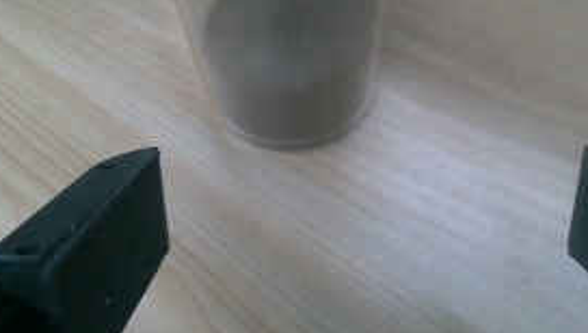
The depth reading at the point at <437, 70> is 160 mm.
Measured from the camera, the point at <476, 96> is 153 mm away.
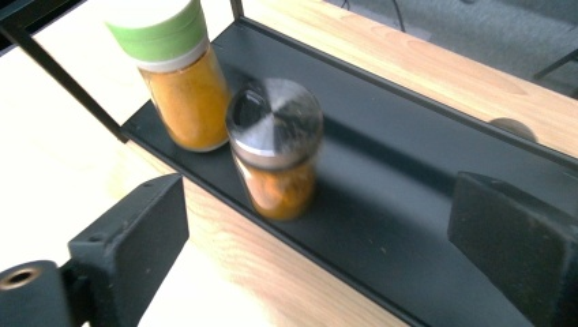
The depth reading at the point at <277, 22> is 424 mm.
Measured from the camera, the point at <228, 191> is 293 mm away.
